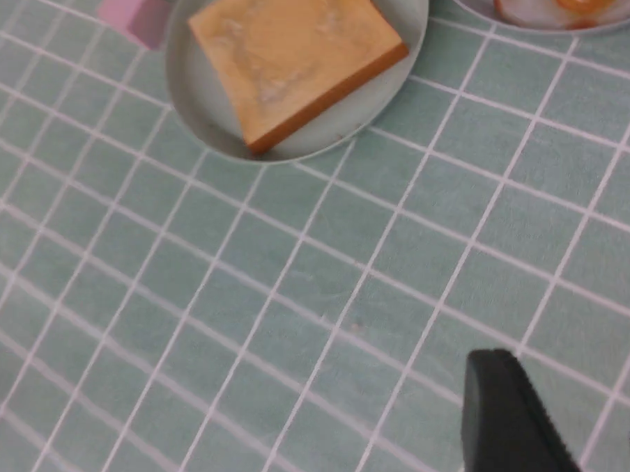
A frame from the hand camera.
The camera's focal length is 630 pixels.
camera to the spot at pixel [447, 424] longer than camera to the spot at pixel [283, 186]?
nope

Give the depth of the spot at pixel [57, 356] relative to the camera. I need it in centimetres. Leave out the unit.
44.4

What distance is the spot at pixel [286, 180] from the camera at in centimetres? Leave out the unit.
41.3

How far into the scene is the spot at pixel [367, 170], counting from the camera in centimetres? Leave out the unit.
39.4

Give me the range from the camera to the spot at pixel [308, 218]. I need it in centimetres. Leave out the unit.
40.0

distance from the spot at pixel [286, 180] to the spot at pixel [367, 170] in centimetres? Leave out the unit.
5.5

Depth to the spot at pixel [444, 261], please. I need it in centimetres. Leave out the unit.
36.0

